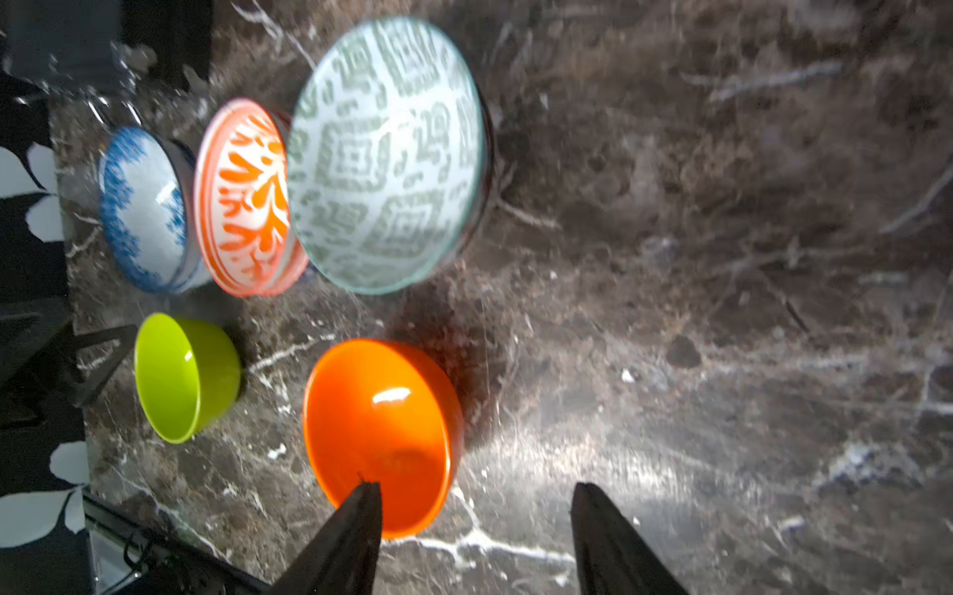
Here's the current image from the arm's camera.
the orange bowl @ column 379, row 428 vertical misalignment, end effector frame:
Down: 9.7 cm
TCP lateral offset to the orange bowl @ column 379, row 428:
Left: 6.9 cm
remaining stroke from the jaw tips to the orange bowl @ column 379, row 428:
11.9 cm
